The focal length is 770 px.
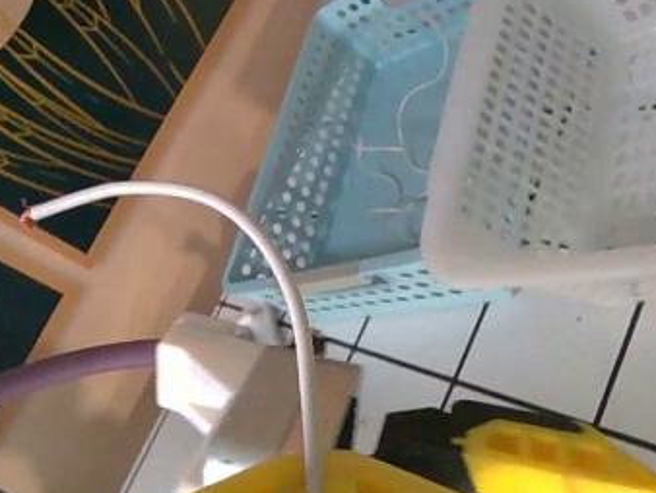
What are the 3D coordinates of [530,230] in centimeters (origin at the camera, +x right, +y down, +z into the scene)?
(11.4, -1.0, 43.7)

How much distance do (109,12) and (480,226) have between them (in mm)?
469

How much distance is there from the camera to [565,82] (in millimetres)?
481

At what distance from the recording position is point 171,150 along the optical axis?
768 millimetres

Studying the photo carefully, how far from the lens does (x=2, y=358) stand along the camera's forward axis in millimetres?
692

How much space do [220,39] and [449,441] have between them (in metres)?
0.64

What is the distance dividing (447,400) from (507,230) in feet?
0.39

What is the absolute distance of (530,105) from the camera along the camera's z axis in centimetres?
46.1

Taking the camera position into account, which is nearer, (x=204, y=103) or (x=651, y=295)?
(x=651, y=295)

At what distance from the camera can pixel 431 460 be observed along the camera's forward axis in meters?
0.23

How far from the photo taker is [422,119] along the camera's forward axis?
630 mm

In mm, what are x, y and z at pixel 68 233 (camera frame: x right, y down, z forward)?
(-246, -12, 716)

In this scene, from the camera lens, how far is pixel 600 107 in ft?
1.60

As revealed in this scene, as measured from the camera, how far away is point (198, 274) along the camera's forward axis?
0.80 m

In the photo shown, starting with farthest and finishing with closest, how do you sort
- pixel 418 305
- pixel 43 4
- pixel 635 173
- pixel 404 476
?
1. pixel 43 4
2. pixel 418 305
3. pixel 635 173
4. pixel 404 476

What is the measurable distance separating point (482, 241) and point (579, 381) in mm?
94

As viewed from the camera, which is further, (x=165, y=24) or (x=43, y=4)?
(x=165, y=24)

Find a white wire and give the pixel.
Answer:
(305,383)
